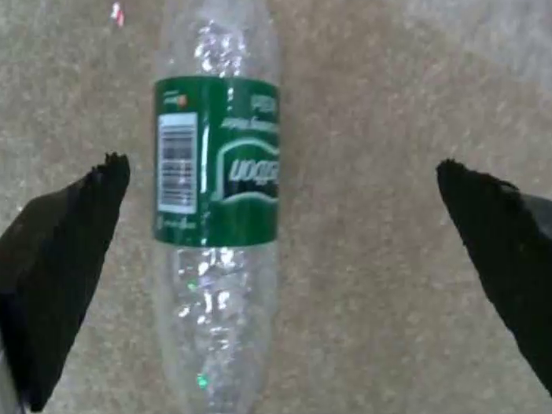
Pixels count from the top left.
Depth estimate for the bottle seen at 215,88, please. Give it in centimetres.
16.4

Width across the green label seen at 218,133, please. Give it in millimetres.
56

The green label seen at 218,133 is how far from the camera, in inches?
6.4

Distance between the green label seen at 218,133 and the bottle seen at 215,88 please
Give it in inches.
0.6

